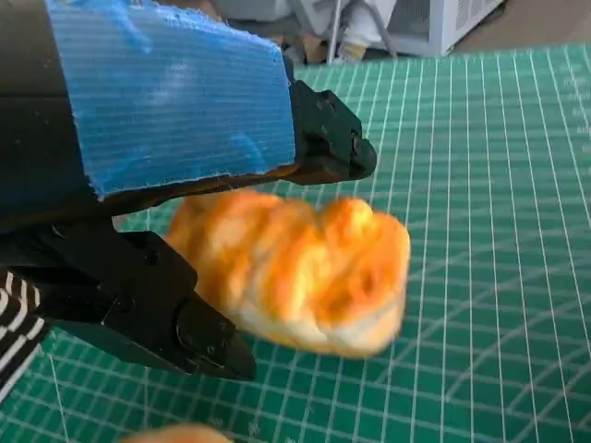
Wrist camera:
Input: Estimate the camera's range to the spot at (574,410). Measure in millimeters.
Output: Approximately 133 millimetres
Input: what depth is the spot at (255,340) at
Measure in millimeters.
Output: Approximately 180 millimetres
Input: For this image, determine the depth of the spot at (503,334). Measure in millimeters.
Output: Approximately 155 millimetres
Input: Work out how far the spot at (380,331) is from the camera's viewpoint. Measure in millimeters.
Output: Approximately 146 millimetres
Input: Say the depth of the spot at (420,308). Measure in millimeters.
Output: Approximately 171 millimetres
